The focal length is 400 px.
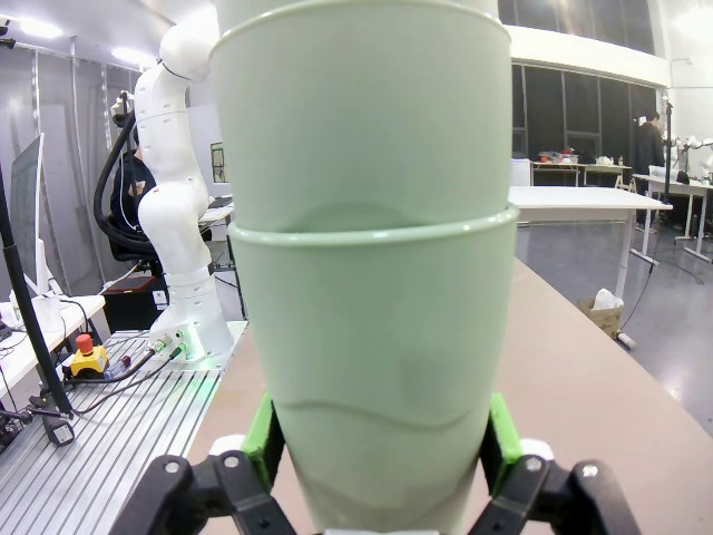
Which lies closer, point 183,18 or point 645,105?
point 183,18

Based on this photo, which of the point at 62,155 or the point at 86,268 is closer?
the point at 62,155

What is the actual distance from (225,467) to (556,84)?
23.494 feet

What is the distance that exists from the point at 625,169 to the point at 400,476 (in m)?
7.49

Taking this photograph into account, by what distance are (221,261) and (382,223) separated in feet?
8.95

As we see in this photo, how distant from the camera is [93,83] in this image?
3260 mm

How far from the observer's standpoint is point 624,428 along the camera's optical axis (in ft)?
1.18

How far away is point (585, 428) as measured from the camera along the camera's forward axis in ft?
1.24

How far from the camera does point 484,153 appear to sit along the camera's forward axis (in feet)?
0.23

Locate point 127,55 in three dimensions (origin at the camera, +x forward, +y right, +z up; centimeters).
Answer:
(357.0, -266.3, 264.0)

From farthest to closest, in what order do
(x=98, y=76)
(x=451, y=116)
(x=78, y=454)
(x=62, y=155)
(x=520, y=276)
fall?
(x=98, y=76) > (x=62, y=155) > (x=520, y=276) > (x=78, y=454) > (x=451, y=116)

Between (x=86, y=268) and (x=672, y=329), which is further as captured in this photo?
(x=86, y=268)

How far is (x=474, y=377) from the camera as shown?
87 millimetres

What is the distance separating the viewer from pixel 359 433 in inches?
3.41

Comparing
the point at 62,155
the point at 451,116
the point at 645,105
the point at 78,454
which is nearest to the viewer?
the point at 451,116

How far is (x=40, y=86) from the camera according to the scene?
2.42m

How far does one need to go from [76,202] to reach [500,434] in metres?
4.23

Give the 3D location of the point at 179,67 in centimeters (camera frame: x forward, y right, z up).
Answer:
(62.1, -33.1, 40.2)

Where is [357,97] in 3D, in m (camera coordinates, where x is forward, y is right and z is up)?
(0.061, 0.000, 0.030)

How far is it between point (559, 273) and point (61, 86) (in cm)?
467.9

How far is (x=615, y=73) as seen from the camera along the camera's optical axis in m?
5.22

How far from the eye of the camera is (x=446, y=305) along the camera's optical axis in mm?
75

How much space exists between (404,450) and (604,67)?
300.91 inches
